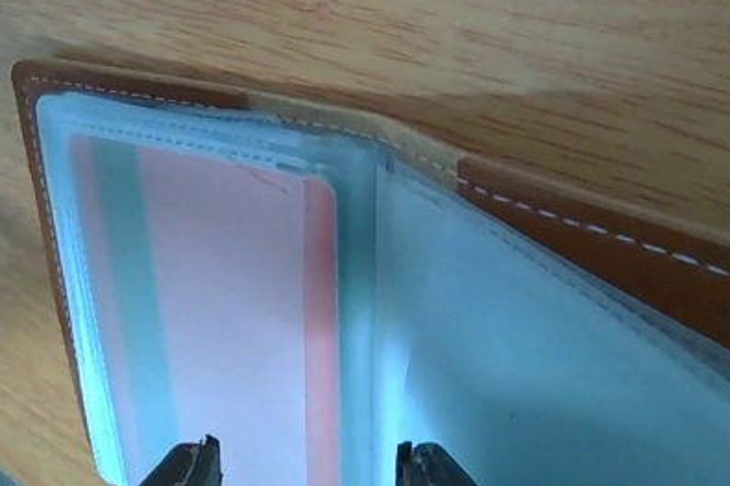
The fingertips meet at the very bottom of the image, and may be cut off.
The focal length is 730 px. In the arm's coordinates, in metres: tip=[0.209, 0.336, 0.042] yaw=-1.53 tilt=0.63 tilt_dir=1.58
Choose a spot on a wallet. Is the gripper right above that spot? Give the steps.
Wallet: at (315, 285)
Where the gripper would land: (392, 396)
Error right in the picture ~ -0.012 m
Error up in the picture ~ 0.018 m
Picture right, in the arm's axes = (cos(yaw), sin(yaw)) = (cos(-1.53), sin(-1.53)) = (0.041, -0.999)
Picture up, in the arm's axes = (-sin(yaw), cos(yaw)) = (0.999, 0.041)
Move = error right * picture right + error up * picture up = -0.012 * (0.041, -0.999) + 0.018 * (0.999, 0.041) = (0.017, 0.013) m
Target = tip + move = (0.209, 0.336) + (0.017, 0.013) = (0.226, 0.349) m
Length of the move = sqrt(0.017**2 + 0.013**2) = 0.021 m
Lined up (within 0.02 m)? 0.021 >= 0.02, so no
